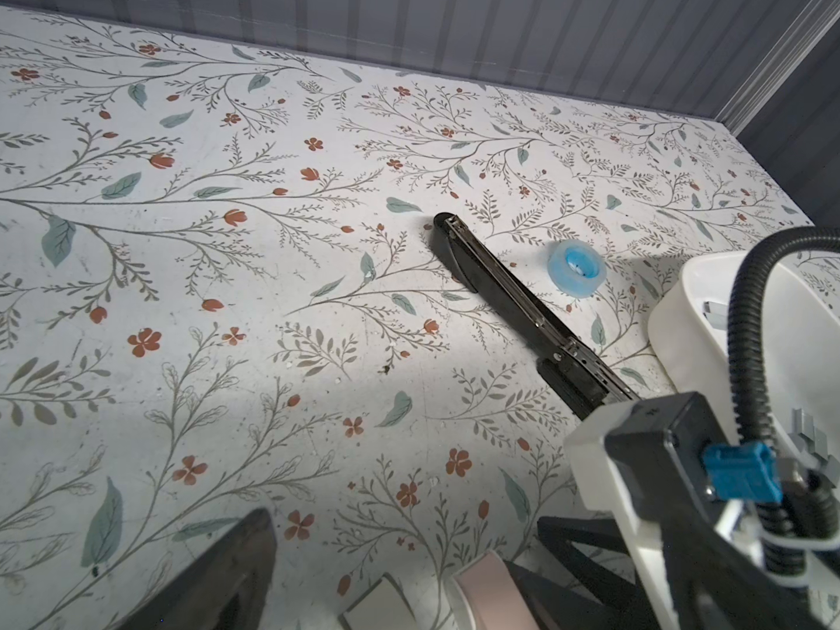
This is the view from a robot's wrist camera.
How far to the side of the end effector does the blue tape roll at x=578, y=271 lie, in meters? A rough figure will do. 0.11 m right, more or less.
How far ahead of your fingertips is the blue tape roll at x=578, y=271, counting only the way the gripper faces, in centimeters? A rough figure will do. 29 cm ahead.
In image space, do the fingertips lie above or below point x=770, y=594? The fingertips appear above point x=770, y=594 in the photo.
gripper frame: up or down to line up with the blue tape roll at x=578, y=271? It's down.
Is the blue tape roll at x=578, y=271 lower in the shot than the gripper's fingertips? No.
